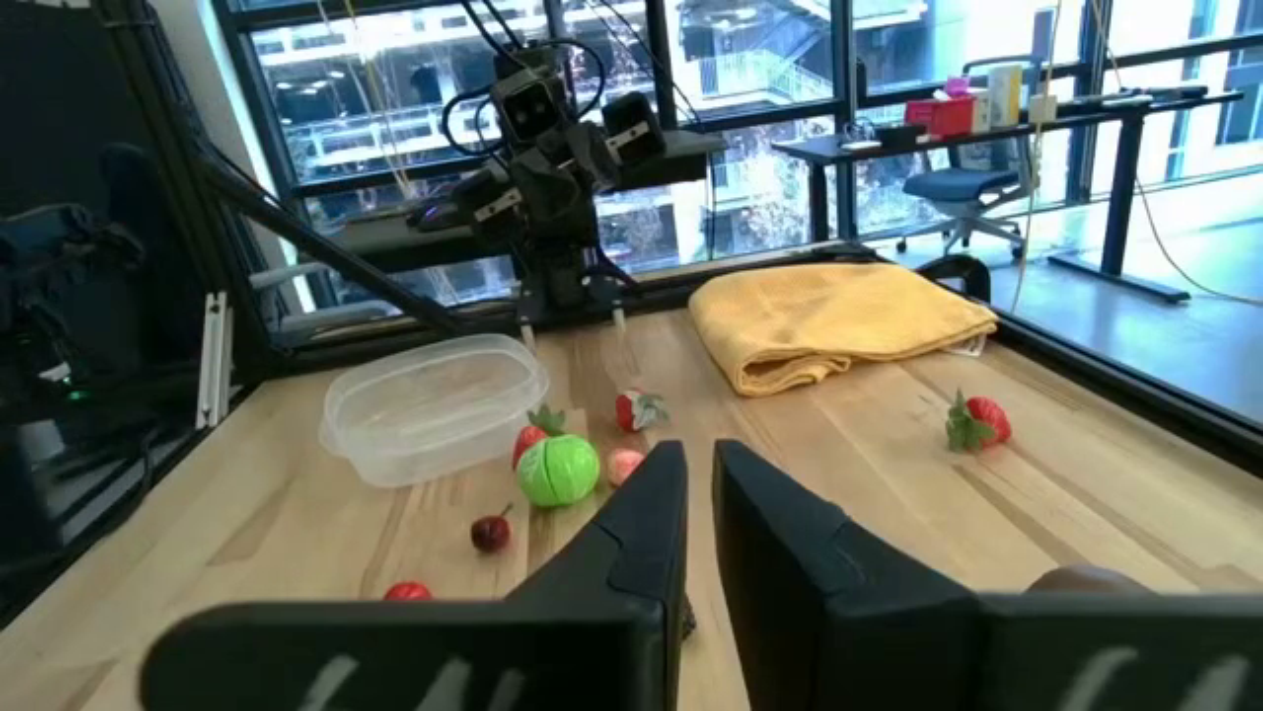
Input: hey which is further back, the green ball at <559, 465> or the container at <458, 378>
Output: the container
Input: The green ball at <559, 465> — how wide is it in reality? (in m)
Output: 0.050 m
